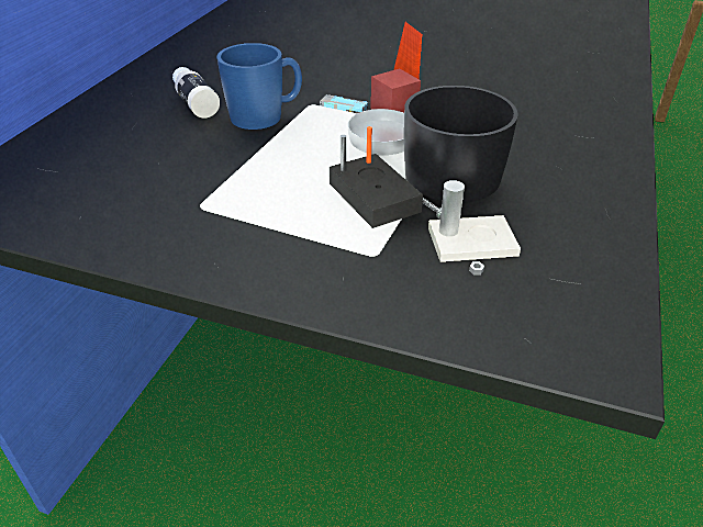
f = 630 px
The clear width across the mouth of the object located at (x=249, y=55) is 0.076 metres.
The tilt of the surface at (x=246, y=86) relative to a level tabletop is 87°.
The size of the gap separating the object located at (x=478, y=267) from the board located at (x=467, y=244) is 0.012 metres.
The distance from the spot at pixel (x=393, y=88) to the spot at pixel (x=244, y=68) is 0.203 metres.
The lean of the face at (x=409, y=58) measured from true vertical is 11°.
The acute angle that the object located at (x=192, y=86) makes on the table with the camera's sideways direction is 61°.
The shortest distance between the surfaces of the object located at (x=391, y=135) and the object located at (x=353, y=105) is 0.033 metres.
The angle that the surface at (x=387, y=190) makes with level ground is 0°.
